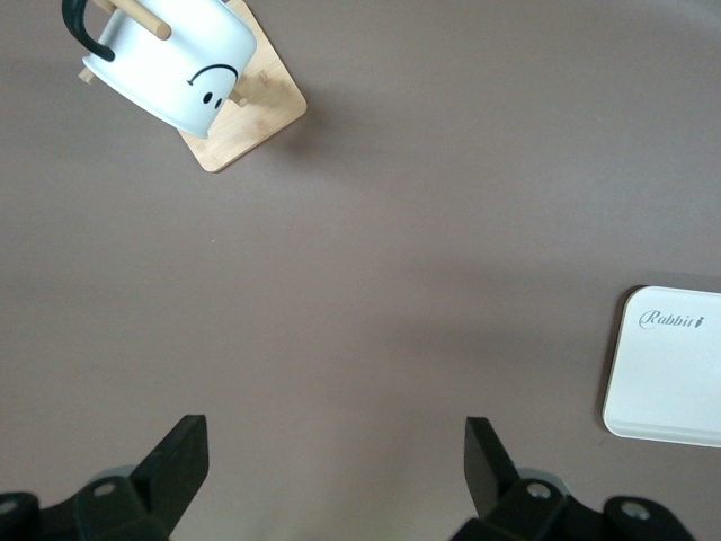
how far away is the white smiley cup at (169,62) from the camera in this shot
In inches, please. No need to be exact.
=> about 11 inches
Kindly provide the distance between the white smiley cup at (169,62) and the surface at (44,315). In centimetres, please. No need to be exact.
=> about 50 centimetres
